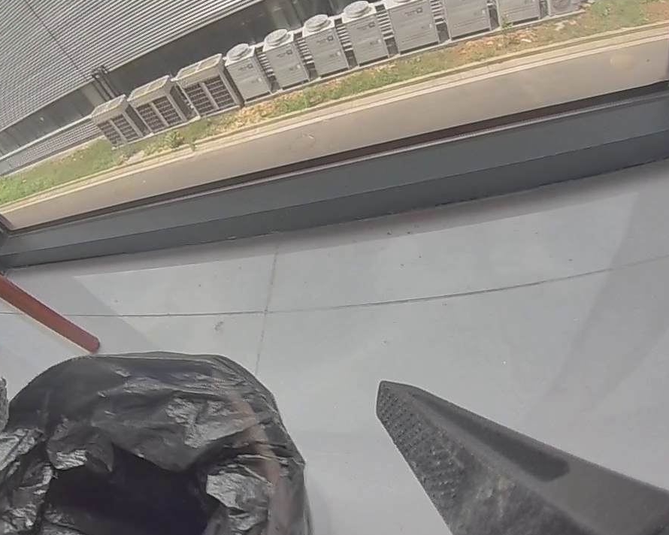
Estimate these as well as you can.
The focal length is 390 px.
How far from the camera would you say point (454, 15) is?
418 mm
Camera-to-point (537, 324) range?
439 mm
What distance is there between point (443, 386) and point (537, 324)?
121 mm
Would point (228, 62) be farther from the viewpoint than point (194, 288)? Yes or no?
No
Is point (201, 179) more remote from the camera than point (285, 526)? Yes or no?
Yes
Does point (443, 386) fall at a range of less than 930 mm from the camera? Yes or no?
Yes
